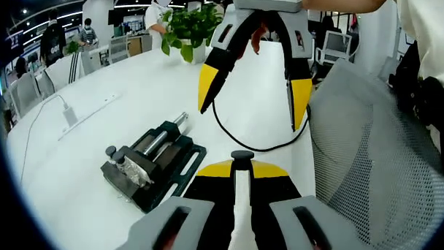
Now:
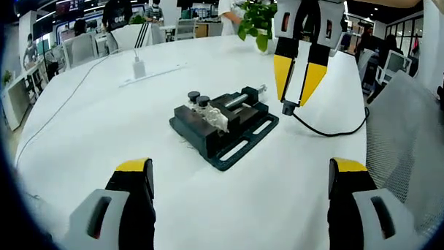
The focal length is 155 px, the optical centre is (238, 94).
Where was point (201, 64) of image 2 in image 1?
[128, 93]
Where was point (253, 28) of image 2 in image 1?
[176, 40]
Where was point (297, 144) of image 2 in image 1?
hidden
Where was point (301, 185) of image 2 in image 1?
[241, 220]
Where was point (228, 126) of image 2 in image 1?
[150, 178]
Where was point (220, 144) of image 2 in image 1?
[152, 193]
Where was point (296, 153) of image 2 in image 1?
hidden
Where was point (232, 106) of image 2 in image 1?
[152, 151]
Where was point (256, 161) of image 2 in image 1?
hidden
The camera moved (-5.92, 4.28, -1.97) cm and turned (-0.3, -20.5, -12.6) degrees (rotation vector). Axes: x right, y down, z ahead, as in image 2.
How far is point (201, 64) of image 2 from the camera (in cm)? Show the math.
Same point in image 1: (128, 93)
Lens distortion: too large to triangulate
Depth ≈ 56.8 cm
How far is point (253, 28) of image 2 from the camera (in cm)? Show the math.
Same point in image 1: (176, 40)
Lens distortion: too large to triangulate
Depth ≈ 73.6 cm
